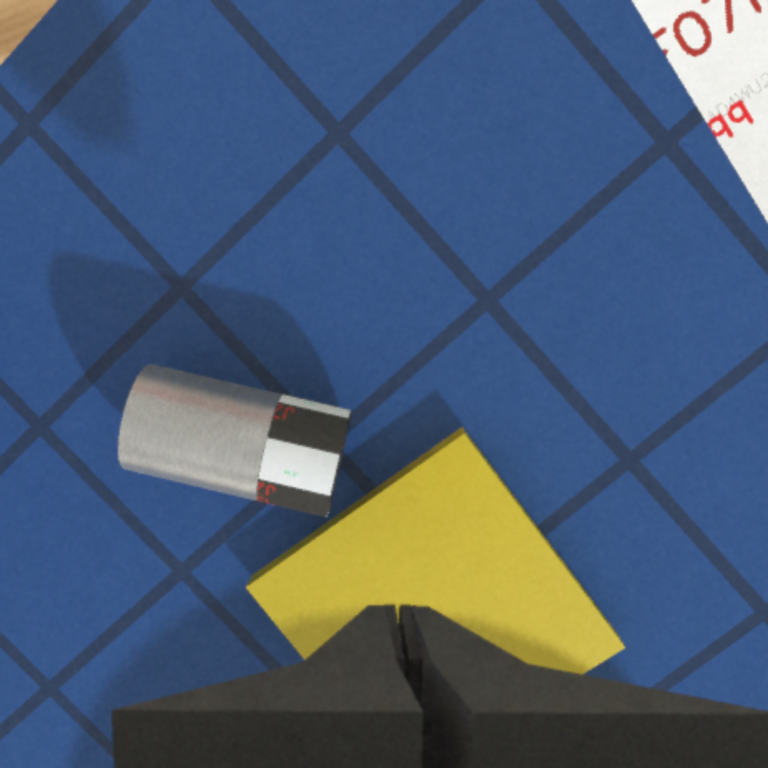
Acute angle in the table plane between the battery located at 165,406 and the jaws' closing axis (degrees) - 12°
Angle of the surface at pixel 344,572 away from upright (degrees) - 90°
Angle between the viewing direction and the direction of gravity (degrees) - 10°
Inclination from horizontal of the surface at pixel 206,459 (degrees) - 11°
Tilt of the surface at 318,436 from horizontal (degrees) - 39°
